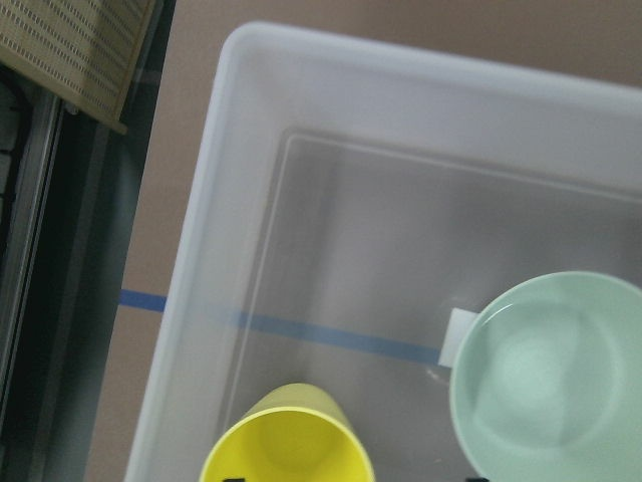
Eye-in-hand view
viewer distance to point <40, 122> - 103.3 cm
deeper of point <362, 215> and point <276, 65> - point <362, 215>
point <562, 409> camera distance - 27.4 cm
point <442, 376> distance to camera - 28.0 cm
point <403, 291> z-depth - 28.4 cm
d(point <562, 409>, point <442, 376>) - 7.1 cm
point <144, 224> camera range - 29.6 cm
